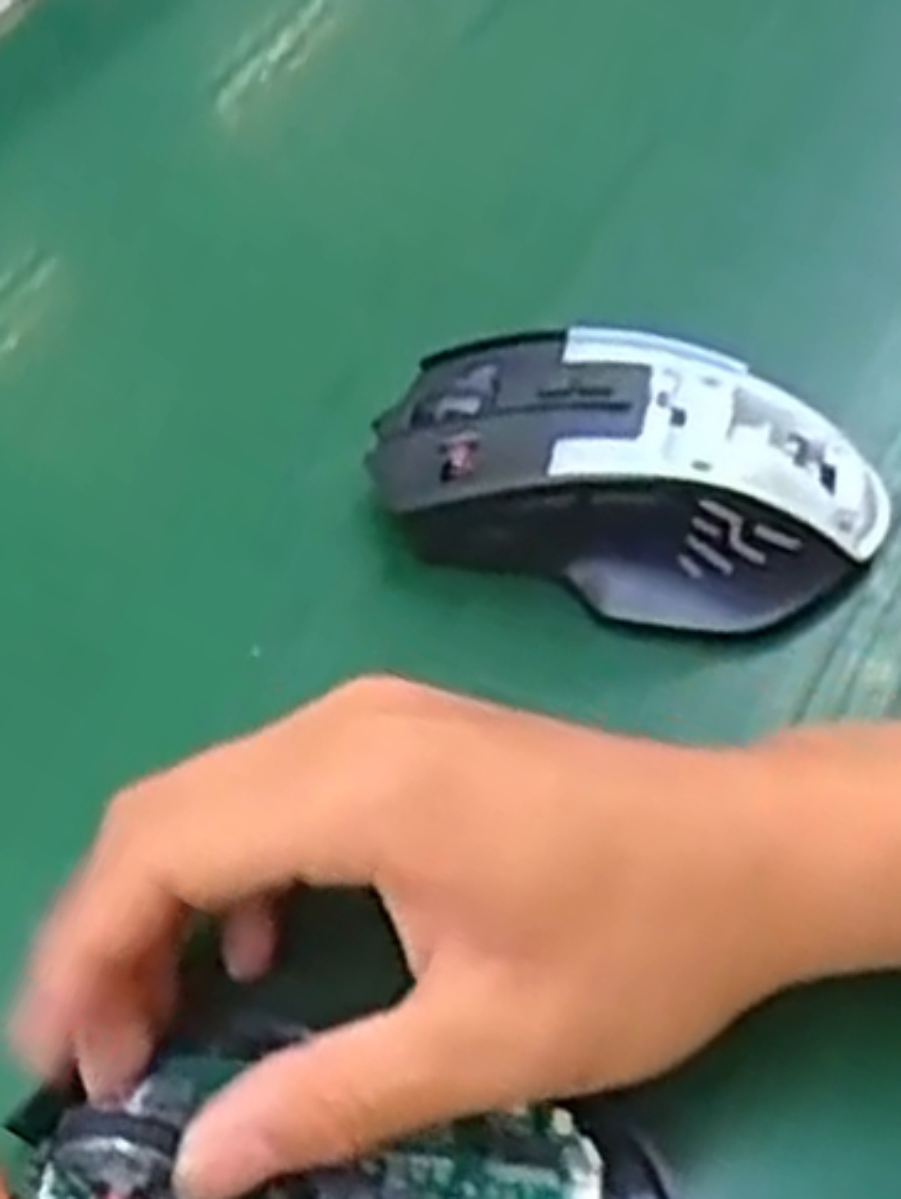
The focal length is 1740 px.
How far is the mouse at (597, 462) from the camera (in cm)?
40.9
